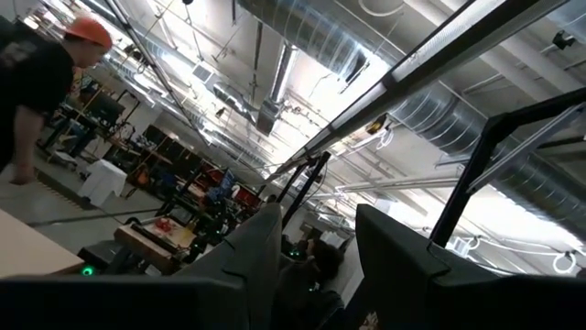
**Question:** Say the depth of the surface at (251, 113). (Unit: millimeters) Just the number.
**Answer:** 5637

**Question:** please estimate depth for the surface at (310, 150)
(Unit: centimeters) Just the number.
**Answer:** 379.3

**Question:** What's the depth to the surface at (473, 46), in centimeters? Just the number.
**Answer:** 119.1

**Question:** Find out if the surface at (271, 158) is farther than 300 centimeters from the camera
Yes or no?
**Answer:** yes

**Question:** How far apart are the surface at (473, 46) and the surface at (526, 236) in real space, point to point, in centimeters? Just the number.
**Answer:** 362.9

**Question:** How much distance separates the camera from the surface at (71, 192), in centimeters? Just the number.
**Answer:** 414.3

